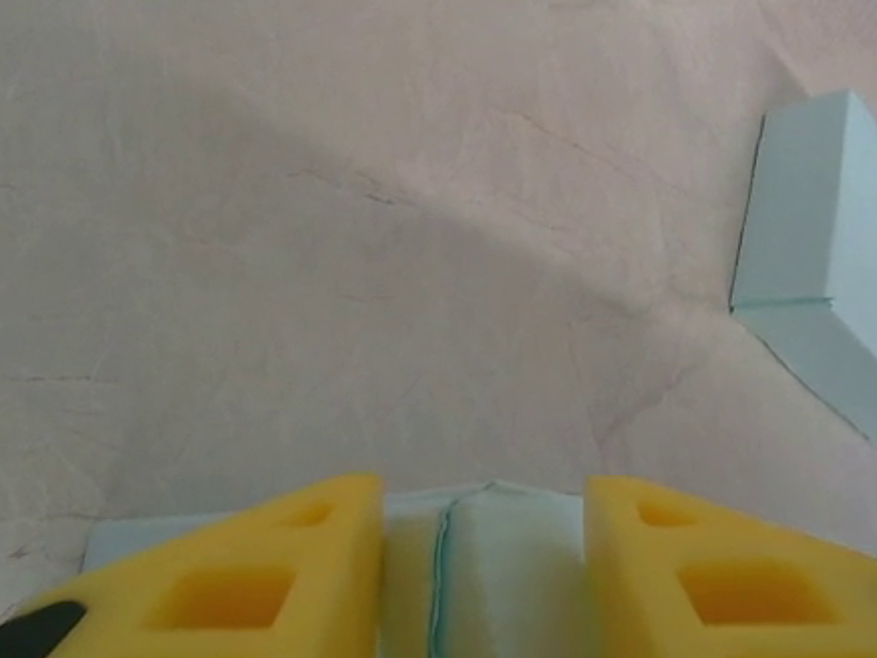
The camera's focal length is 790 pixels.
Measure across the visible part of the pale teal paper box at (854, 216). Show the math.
True span ≈ 14.9 cm
Edge pixels: (846, 418), (860, 100)
Span in pixels = √((860 − 846)² + (418 − 100)²) = 318 px
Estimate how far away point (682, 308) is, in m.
0.300
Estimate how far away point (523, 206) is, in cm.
24.7
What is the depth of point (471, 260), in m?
0.230
